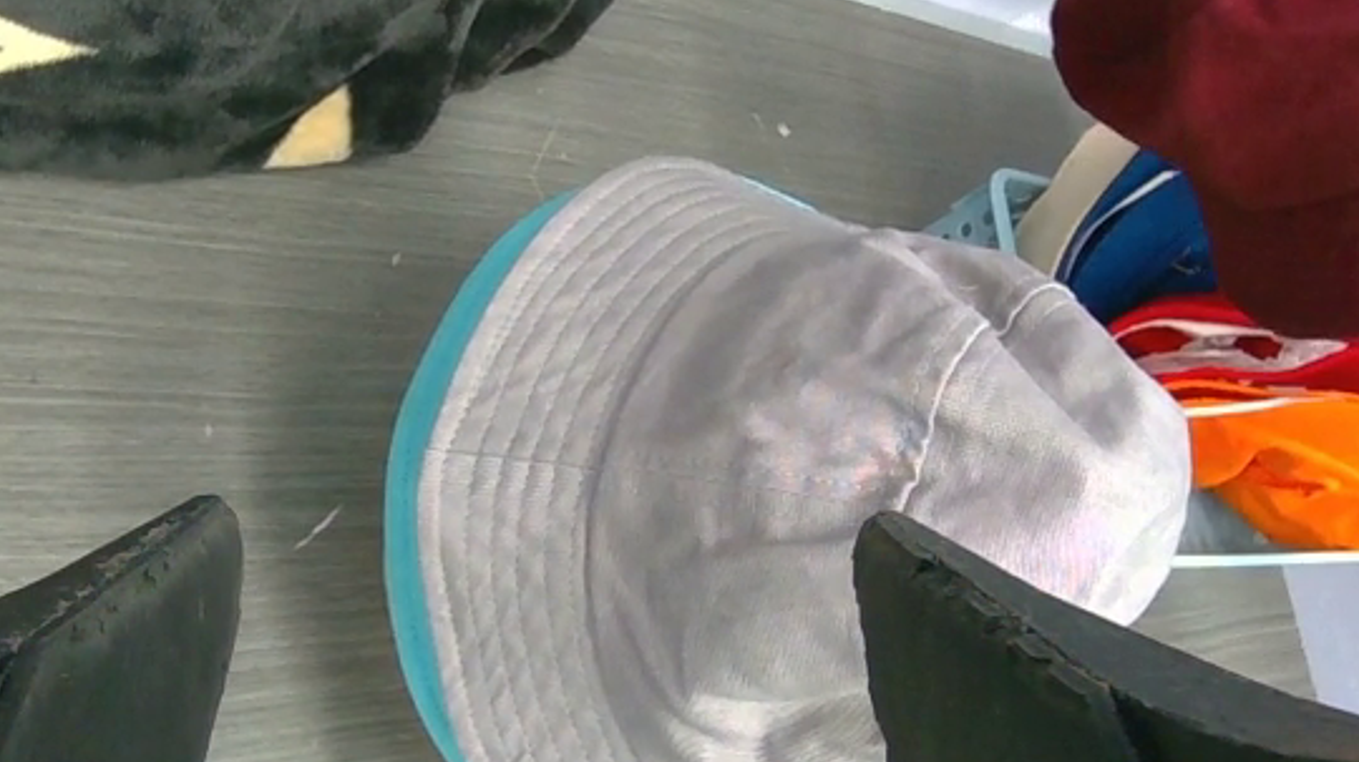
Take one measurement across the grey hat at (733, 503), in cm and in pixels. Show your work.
Physical size ≈ 20.2 cm
Edges: (449, 758), (1009, 257)
Size in pixels = √((1009 - 449)² + (758 - 257)²) = 751 px
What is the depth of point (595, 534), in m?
0.275
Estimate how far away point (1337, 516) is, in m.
0.617
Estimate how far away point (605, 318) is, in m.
0.296
